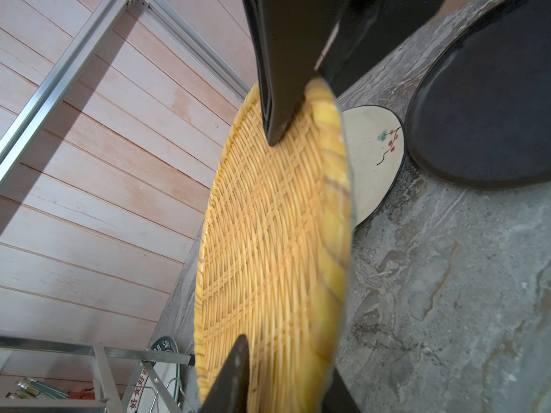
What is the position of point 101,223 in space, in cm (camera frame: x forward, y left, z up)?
(52.0, 39.2, -3.6)

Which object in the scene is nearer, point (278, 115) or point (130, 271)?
point (278, 115)

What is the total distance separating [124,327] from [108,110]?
1.548 feet

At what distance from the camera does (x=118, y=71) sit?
0.536 meters

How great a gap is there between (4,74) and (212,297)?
1.983 feet

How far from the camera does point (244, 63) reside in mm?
627

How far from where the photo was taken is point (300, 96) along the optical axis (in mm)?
84

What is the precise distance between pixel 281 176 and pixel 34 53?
63.9 cm

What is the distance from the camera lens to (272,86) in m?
0.080

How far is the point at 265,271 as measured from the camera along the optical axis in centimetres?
10.8

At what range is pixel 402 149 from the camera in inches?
9.73

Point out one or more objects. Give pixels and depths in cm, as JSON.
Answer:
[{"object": "black plate", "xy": [510, 100], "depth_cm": 20.2}, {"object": "disc", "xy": [274, 250], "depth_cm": 10.5}]

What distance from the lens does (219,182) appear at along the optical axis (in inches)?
7.62

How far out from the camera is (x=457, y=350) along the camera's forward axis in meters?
0.162

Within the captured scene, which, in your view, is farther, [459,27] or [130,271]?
[130,271]

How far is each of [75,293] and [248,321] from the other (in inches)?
22.91

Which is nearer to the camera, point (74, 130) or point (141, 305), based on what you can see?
point (74, 130)

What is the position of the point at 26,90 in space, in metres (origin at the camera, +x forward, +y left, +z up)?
(0.451, 0.480, 0.209)
